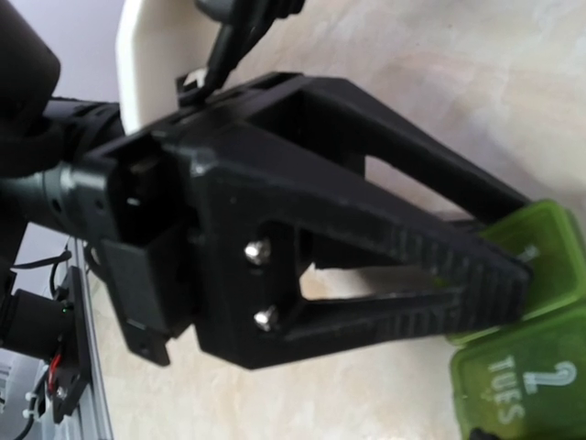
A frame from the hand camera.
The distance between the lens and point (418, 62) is 0.20 metres.
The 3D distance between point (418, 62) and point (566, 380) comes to 0.16 metres.
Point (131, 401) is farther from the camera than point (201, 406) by 0.06 metres.
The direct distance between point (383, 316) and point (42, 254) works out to 0.66 metres.
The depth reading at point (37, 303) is 0.42 metres.
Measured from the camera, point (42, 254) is 0.64 metres away.
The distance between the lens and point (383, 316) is 0.11 metres.
